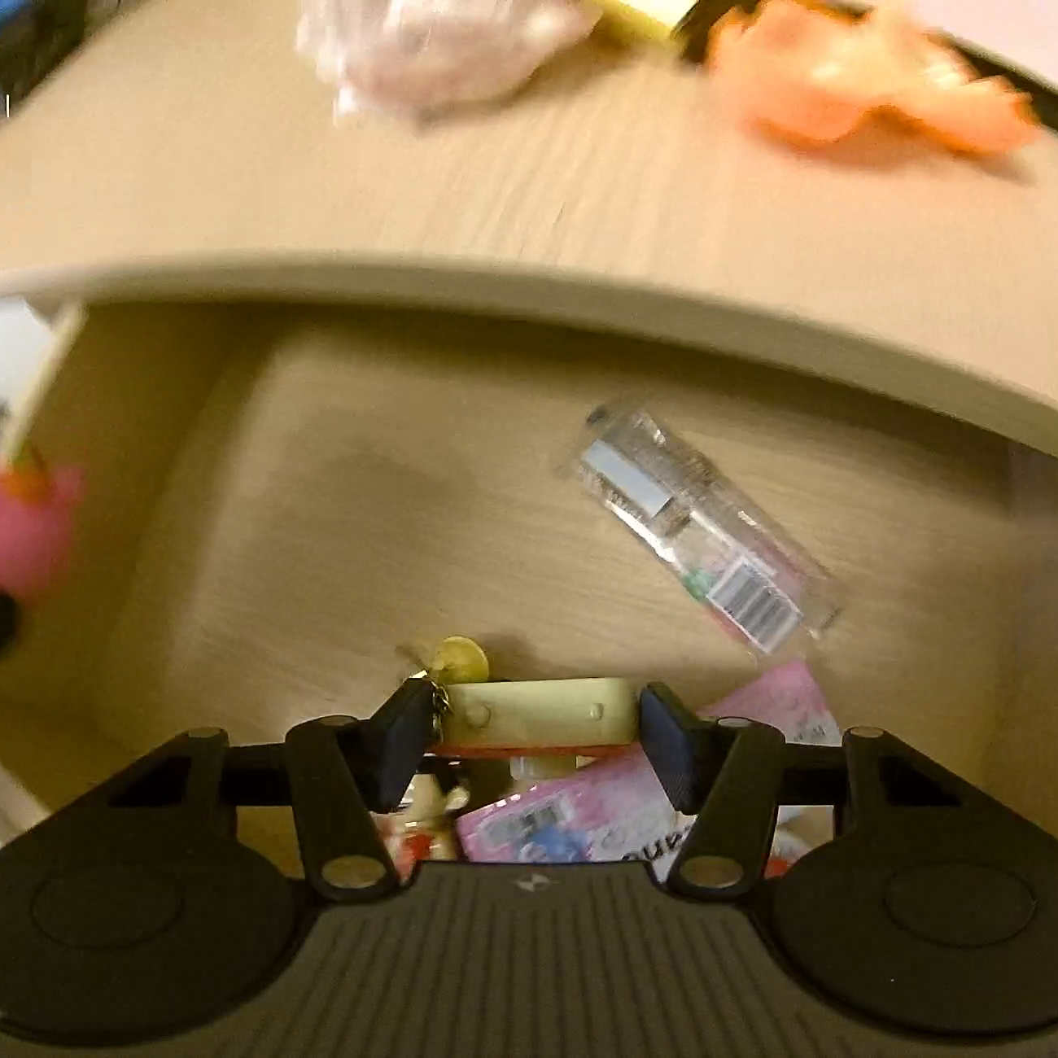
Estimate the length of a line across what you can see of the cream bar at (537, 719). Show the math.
Physical span ≈ 1.9 cm
Endpoints: (536, 680), (538, 756)
Span in the image = √((538 - 536)² + (756 - 680)²) = 76 px
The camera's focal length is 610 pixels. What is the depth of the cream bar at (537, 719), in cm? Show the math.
Distance from the camera = focal length · physical span / span in the image = 610 · 1.9 / 76 = 15.2 cm
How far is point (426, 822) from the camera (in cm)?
17.9
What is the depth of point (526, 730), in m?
0.14
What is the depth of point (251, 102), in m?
0.14
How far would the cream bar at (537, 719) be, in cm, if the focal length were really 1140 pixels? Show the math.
Distance from the camera = focal length · physical span / span in the image = 1140 · 1.9 / 76 = 28.5 cm
